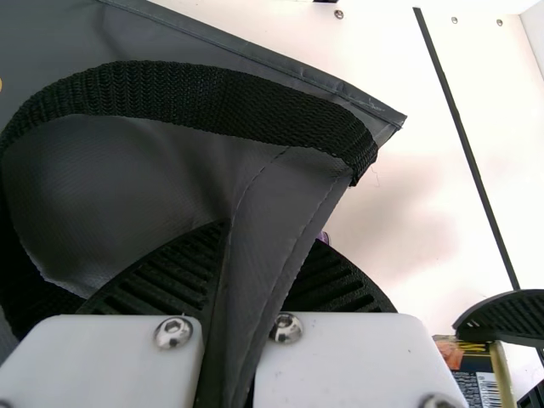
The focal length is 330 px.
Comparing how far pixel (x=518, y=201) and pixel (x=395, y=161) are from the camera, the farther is pixel (x=518, y=201).
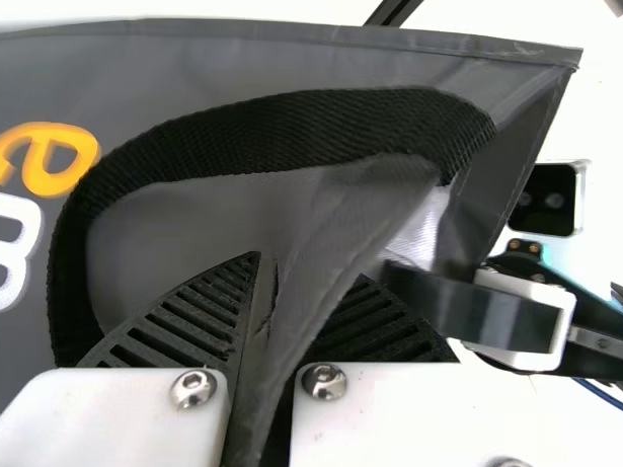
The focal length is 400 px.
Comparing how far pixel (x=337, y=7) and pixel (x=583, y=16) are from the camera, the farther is pixel (x=583, y=16).
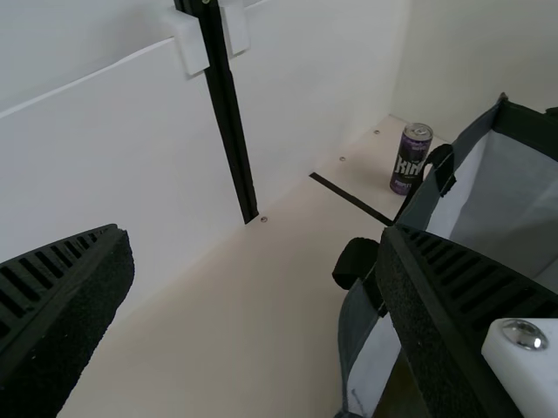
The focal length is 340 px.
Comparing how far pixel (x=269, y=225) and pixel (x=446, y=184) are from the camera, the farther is pixel (x=269, y=225).
